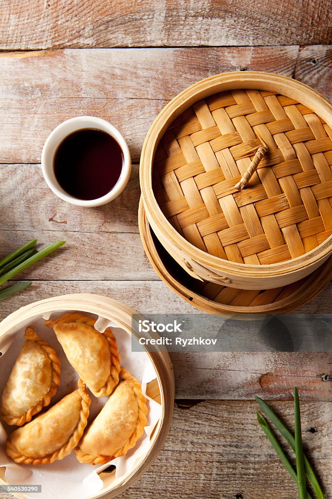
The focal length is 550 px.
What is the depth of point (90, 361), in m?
0.495
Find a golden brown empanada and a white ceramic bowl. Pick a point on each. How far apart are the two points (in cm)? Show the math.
Golden brown empanada: at (116, 424), depth: about 49.5 cm
White ceramic bowl: at (60, 137), depth: about 52.0 cm
Offset across the image: about 26.9 cm
Depth offset = 52.0 - 49.5 = 2.5 cm
Total distance = sqrt(offset across the image^2 + depth offset^2) = sqrt(26.9^2 + 2.5^2) = 27.0 cm
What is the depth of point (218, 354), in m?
0.543
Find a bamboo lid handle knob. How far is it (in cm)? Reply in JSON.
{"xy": [251, 167], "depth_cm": 40.2}
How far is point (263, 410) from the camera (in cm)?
54.0
